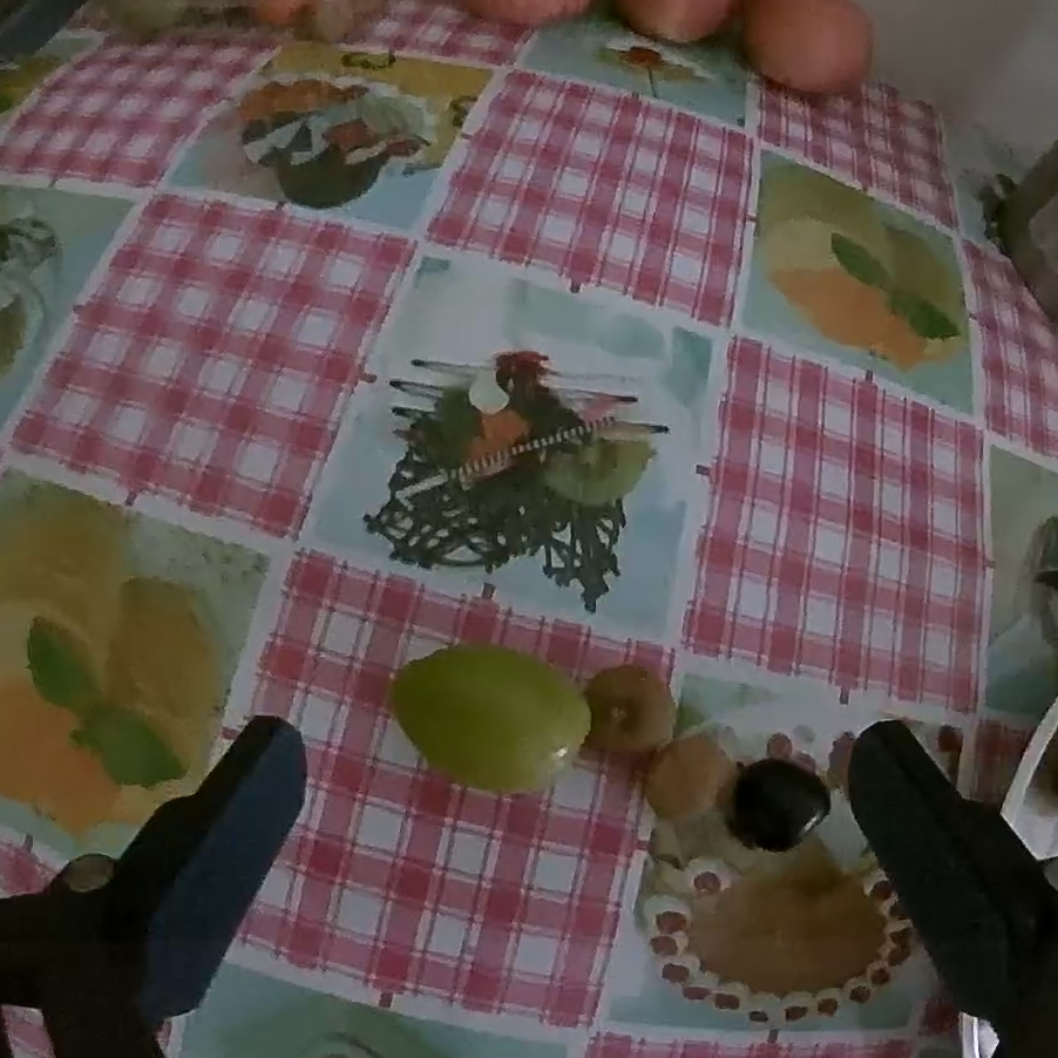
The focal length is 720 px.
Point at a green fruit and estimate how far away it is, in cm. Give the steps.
Location: (488, 717)
Edges: (407, 664), (567, 764)
Size in pixels = √((567 - 407)² + (764 - 664)²) = 189 px
True size ≈ 4.9 cm
Distance from the camera = focal length · true size / size in pixels = 720 · 4.9 / 189 = 18.7 cm
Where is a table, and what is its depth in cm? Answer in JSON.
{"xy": [558, 256], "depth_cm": 26.0}
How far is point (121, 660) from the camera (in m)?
0.19
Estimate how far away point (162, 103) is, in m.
0.26
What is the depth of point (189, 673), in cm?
19.0
